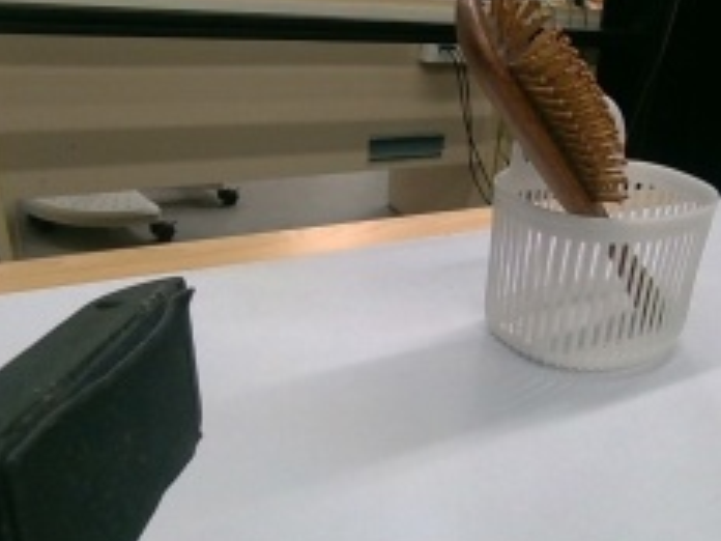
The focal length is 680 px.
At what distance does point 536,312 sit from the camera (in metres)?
0.36

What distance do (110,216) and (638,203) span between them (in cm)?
176.9

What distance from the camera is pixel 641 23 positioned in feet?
4.75

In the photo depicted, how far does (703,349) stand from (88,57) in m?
1.28

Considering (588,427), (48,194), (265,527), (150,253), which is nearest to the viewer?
(265,527)

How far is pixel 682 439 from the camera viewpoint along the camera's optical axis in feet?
1.03

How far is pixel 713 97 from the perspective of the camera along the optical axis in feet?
4.95

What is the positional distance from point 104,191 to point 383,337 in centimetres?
123.4

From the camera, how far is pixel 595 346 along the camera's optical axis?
353 mm

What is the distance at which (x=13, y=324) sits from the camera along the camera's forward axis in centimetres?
39.6

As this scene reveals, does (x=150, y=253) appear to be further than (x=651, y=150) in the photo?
No

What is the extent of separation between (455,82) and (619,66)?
401mm

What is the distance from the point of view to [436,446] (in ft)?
1.01

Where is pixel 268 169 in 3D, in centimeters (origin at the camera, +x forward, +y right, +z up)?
(160.5, -20.7, 23.5)

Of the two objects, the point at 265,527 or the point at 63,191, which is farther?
the point at 63,191

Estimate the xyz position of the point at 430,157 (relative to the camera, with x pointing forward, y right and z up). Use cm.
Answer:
(174.5, 18.6, 29.5)

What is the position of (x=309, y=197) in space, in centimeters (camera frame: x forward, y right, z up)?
(241.2, -17.1, 25.7)

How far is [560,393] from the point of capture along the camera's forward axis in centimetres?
34.7

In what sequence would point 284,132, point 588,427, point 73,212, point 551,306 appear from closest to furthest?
point 588,427, point 551,306, point 284,132, point 73,212

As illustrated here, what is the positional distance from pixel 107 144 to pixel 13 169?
0.572 ft

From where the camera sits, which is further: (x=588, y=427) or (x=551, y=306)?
(x=551, y=306)

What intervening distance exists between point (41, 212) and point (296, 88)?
0.88 m

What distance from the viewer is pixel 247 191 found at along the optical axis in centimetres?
242.3
